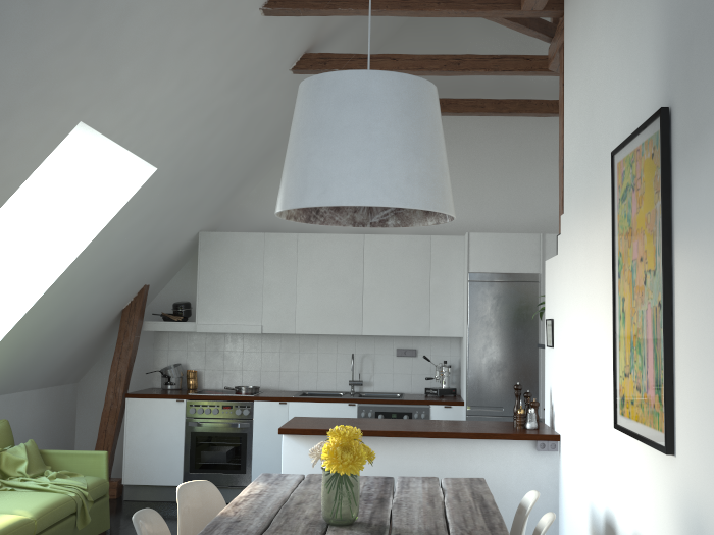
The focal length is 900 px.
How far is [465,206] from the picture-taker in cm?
855

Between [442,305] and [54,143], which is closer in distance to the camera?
[54,143]

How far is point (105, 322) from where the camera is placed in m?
7.95

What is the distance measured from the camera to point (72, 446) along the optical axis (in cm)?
859

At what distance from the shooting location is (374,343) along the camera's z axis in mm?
8523

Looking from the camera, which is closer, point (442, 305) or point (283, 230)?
point (442, 305)

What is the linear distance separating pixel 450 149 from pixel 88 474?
435cm

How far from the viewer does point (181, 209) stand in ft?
24.0

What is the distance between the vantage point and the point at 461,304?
803 cm

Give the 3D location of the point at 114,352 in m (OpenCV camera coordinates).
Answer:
(-2.13, 0.74, 8.05)

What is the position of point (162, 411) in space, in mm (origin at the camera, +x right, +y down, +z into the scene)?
(-1668, 1234, 7856)

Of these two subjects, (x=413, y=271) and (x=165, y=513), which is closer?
(x=165, y=513)

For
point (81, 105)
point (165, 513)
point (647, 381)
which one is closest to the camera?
point (647, 381)

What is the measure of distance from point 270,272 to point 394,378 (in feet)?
5.03

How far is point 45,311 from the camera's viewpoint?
6.51 meters

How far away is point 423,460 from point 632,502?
201 cm

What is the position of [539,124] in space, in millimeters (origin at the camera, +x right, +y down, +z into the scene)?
(1739, -1364, 8563)

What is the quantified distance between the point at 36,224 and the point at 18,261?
0.90 ft

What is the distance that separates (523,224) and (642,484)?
207 inches

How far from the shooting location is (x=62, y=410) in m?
8.32

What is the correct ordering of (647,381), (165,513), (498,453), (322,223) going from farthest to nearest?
1. (165,513)
2. (498,453)
3. (322,223)
4. (647,381)

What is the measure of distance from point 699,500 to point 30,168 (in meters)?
3.61

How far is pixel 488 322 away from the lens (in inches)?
303
